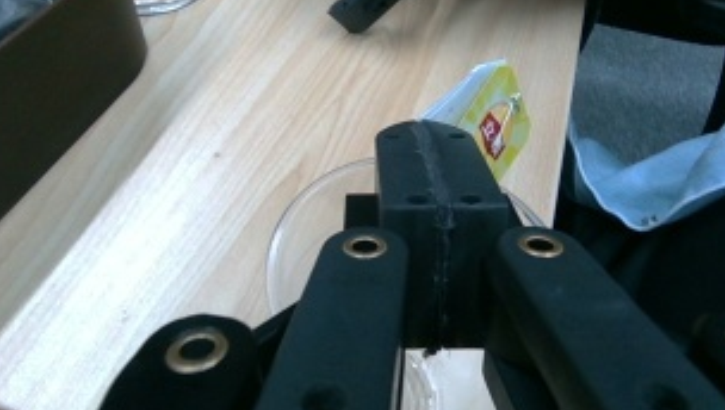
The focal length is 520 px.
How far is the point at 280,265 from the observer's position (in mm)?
219

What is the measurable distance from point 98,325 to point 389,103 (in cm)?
17.0

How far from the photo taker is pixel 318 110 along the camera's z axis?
0.881 feet

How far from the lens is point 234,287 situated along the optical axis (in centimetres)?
21.1

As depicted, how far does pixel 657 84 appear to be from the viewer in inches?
51.24

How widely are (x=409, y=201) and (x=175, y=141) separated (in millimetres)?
186

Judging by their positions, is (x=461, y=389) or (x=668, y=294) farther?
(x=668, y=294)

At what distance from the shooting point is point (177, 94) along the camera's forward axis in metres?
0.265

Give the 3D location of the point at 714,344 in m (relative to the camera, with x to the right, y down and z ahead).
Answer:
(0.041, 0.016, 0.060)

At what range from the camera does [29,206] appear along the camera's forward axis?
22.2 cm

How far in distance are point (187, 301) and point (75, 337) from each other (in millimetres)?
40

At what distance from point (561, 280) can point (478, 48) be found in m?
0.268

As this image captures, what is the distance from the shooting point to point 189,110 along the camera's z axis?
25.9 centimetres

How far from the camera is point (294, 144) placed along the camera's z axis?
0.833 ft

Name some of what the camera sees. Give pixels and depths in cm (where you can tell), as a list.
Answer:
- clear cup [315,232]
- tabletop [237,110]: 26.3 cm
- yellow tea-bag tag [487,115]

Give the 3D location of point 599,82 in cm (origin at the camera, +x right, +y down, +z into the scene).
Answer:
(60.8, -31.5, 128.3)

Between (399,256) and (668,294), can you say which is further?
(668,294)

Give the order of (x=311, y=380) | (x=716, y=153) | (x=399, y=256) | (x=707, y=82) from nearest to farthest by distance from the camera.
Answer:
(x=311, y=380) < (x=399, y=256) < (x=716, y=153) < (x=707, y=82)
